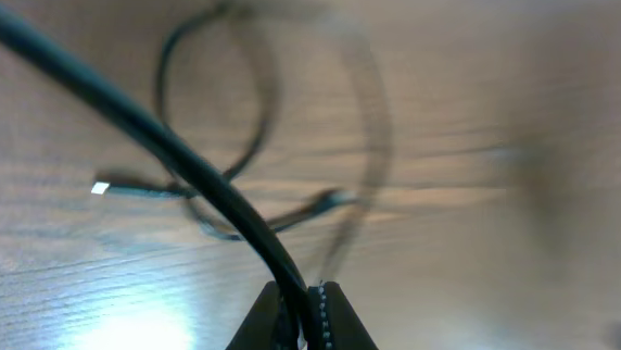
Please tell me the depth of the spot at pixel (121,242) as seen from the camera.
a: 63.9 cm b: 34.8 cm c: 18.9 cm
c: 18.9 cm
Which one is less deep in the scene, the spot at pixel (409,225) or the spot at pixel (17,123)?
a: the spot at pixel (409,225) b: the spot at pixel (17,123)
b: the spot at pixel (17,123)
How far is the spot at pixel (409,225) away from the spot at pixel (402,164)?
a: 0.6 cm b: 1.2 cm c: 2.4 cm d: 5.0 cm
d: 5.0 cm
How much is the distance from the spot at pixel (17,123) to the spot at pixel (605,283)?
a: 36.3 cm b: 59.6 cm
b: 59.6 cm
